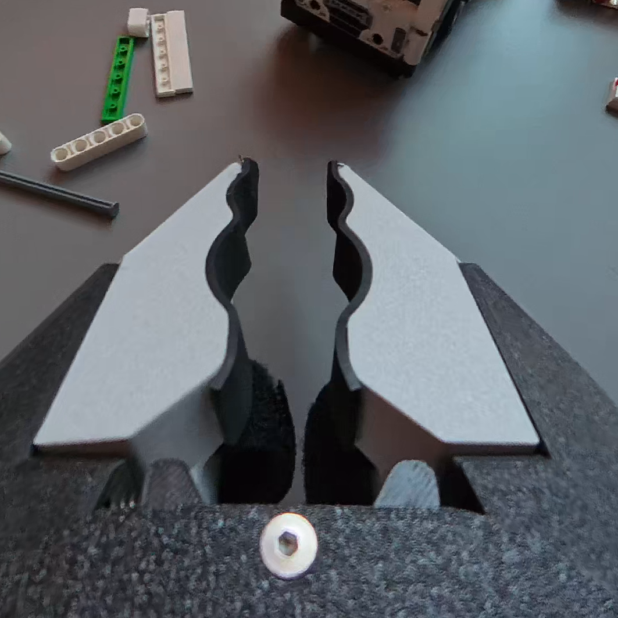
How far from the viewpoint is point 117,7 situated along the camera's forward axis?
202 millimetres

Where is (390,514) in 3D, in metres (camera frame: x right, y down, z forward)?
(0.009, 0.022, 0.058)

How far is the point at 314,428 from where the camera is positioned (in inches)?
6.60

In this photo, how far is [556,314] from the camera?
0.604 ft

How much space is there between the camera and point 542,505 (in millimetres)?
64

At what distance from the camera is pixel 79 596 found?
52 millimetres

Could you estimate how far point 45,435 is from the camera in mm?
68

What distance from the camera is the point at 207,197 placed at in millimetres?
113

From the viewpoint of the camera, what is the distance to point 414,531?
5.7 cm

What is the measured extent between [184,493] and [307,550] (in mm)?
16

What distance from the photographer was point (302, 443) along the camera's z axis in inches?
6.55

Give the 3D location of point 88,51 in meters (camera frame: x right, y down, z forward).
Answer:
(-0.103, -0.121, 0.195)

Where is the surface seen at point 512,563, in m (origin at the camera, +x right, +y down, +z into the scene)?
(0.021, 0.025, 0.055)
